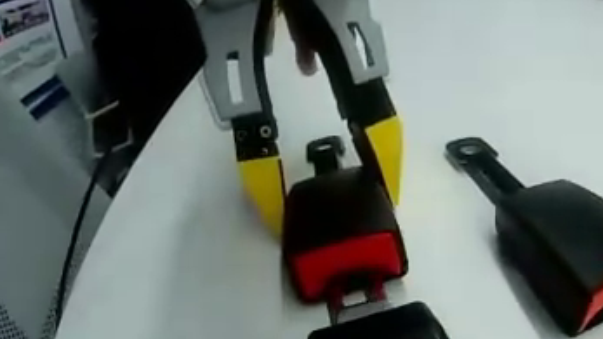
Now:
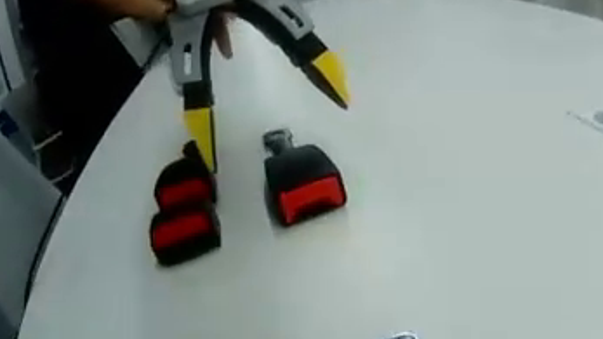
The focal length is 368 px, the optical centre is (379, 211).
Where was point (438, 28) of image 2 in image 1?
[580, 30]
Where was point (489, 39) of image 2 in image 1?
out of view
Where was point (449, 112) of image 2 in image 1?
out of view
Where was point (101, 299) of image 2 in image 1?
out of view
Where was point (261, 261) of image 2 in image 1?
out of view
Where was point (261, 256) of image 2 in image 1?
out of view
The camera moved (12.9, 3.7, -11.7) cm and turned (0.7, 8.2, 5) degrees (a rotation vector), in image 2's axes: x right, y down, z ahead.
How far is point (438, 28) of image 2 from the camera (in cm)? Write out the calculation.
In image 1: (580, 30)
Lens distortion: too large to triangulate
Depth ≈ 69.7 cm
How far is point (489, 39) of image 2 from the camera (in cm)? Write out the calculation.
In image 1: out of view, so can't triangulate
Depth ≈ 60.7 cm
